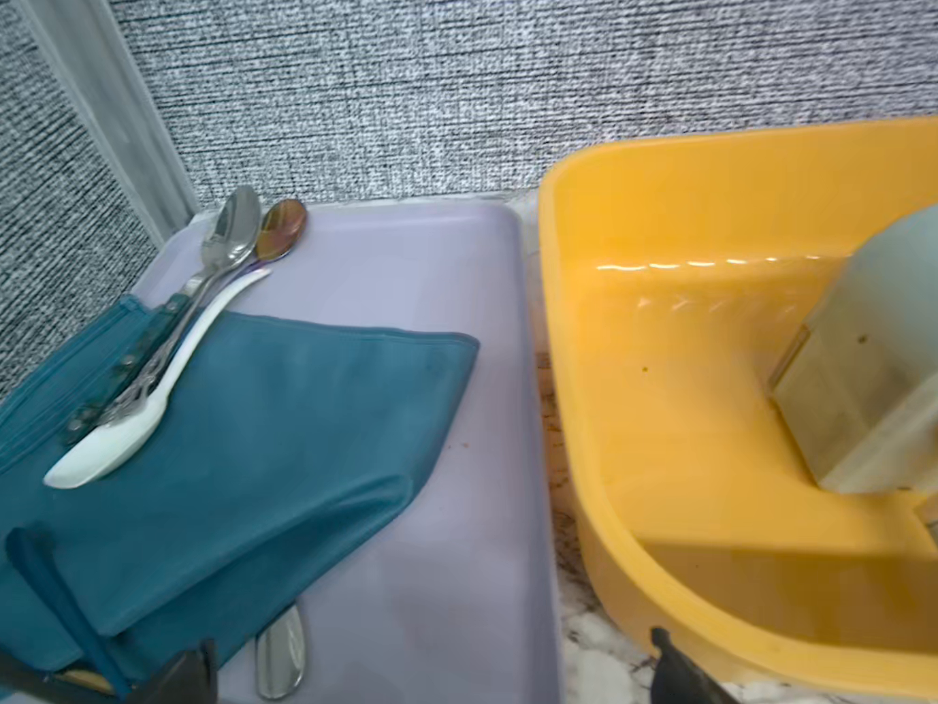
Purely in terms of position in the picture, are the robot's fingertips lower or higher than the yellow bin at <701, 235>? In the picture, the robot's fingertips appear lower than the yellow bin at <701, 235>.
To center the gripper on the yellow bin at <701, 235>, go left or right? In the photo, the yellow bin at <701, 235> is found to the right of the gripper.
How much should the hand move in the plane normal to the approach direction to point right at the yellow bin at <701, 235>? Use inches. To line the gripper up with the yellow bin at <701, 235> in its own frame, it should move 6.5 inches right and 2.1 inches up.
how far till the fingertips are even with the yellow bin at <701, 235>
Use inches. Measured along the approach axis, the fingertips are short of the yellow bin at <701, 235> by 8.7 inches.
